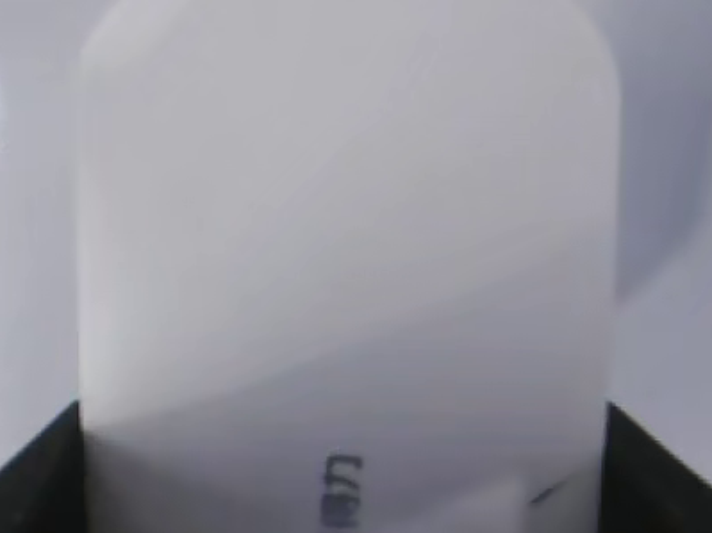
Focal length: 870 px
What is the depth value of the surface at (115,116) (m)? 0.096m
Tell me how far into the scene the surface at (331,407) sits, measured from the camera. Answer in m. 0.100m
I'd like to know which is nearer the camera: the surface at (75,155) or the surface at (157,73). the surface at (157,73)
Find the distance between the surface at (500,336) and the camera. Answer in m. 0.099m
